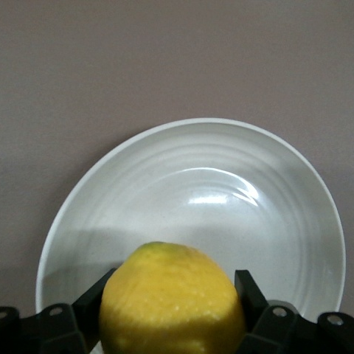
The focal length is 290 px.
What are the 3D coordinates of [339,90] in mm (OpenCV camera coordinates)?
(132, -71, 223)

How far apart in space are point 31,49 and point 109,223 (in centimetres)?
11.1

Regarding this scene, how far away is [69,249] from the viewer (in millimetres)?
162

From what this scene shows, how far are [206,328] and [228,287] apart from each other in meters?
0.022

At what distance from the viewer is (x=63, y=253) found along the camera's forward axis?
159mm

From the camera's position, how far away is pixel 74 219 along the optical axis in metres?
0.160

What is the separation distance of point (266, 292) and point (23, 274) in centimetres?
16.0

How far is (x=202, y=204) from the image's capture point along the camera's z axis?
0.630 feet

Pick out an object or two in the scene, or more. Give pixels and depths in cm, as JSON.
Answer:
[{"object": "lemon", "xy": [171, 301], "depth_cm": 10.8}]

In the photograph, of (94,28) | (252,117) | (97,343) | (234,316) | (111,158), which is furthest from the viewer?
(252,117)

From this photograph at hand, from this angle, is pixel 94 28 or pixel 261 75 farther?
pixel 261 75

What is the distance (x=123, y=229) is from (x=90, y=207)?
25 millimetres

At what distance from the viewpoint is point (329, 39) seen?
0.220 m

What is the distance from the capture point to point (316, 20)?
0.713ft

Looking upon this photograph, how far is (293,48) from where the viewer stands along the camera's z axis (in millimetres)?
213

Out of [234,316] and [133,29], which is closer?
[234,316]

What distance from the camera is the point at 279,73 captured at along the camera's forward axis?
8.26 inches

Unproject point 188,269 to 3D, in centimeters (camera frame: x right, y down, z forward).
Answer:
(0.5, 3.8, 11.8)
